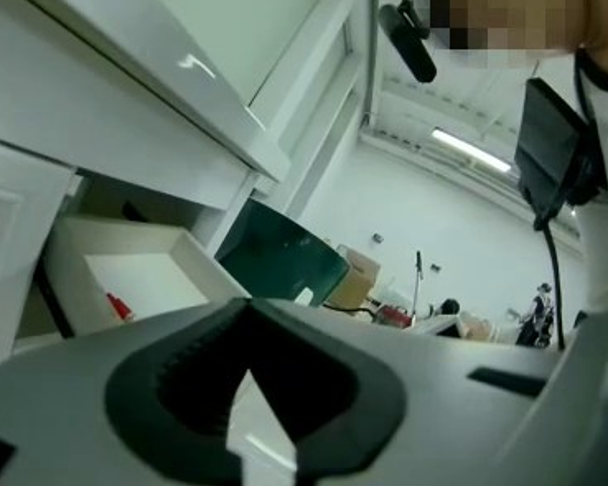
1. Give the 3D distance separating the spot at 144,116 and the spot at 66,55. (Unit: mm) Leave out the unit.
86
2. Please tell me the depth of the spot at 383,78 as seen from the camera. (Unit: mm) Leave out the unit.
2695
3. Report the depth value at the spot at 117,25. (Unit: mm) Leave out the unit.
76
